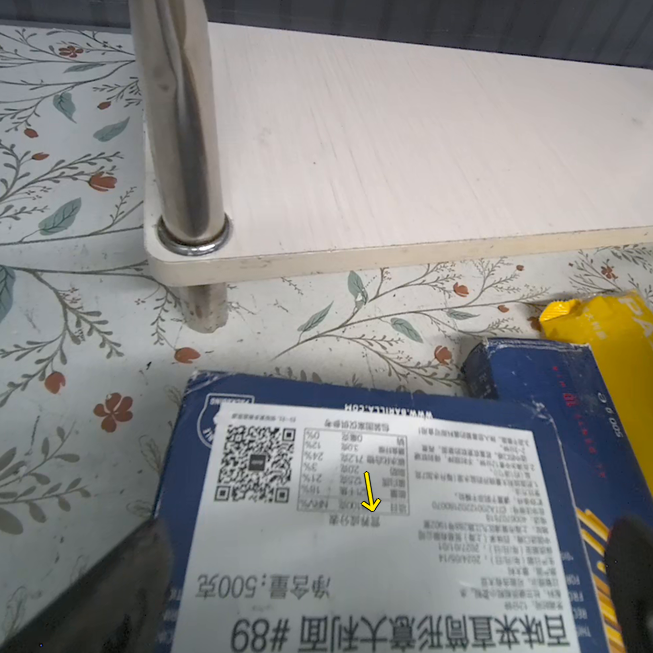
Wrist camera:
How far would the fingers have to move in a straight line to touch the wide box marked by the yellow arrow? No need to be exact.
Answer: 0.05 m
